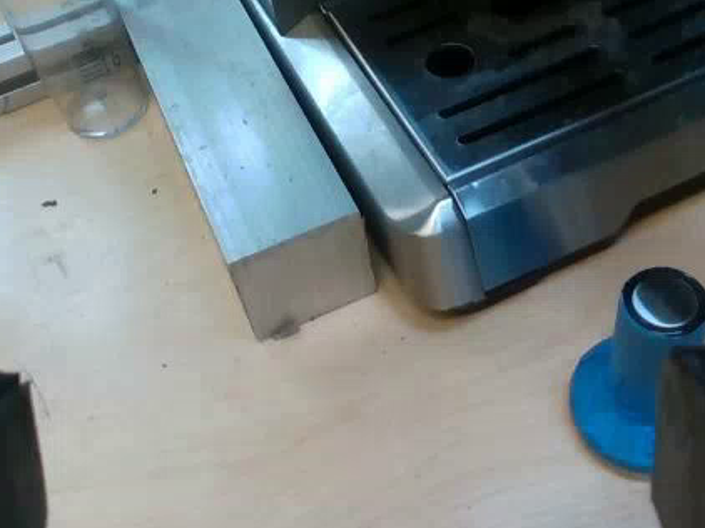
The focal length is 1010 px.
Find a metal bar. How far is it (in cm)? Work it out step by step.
Location: (207, 102)
Edges: (142, 65), (249, 20)
Size in pixels = √((249 - 142)² + (65 - 20)²) = 116 px
Physical size ≈ 5.0 cm
Depth = focal length × physical size / size in pixels = 1010 × 5.0 / 116 = 43.5 cm
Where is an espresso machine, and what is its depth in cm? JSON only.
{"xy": [575, 35], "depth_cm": 38.9}
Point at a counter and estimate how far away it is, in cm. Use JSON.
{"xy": [141, 370], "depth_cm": 39.4}
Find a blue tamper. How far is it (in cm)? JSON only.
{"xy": [642, 361], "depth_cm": 30.3}
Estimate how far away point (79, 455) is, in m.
0.375
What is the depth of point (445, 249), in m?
0.351
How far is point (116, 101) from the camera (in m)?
0.467
